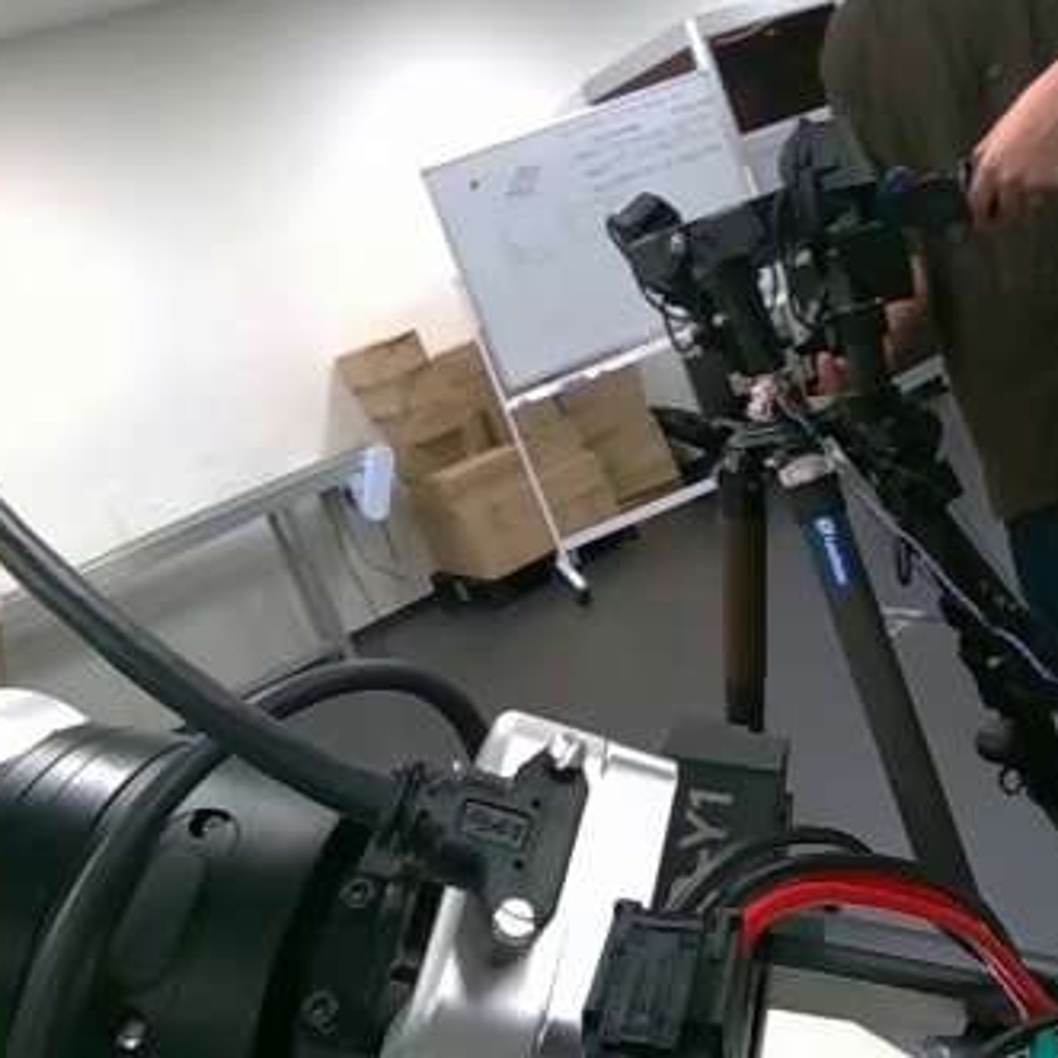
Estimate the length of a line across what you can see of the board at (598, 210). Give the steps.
True size ≈ 84.6 cm
Opposite edges: (563, 118), (647, 339)
Size in pixels = √((647 − 563)² + (339 − 118)²) = 236 px
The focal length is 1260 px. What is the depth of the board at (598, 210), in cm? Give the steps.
Distance = focal length × true size / size in pixels = 1260 × 84.6 / 236 = 451.7 cm
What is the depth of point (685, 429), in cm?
510.4
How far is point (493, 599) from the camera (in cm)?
488.5
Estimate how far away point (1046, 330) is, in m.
1.400
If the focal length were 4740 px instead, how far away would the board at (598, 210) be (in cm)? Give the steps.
Distance = focal length × true size / size in pixels = 4740 × 84.6 / 236 = 1699.2 cm
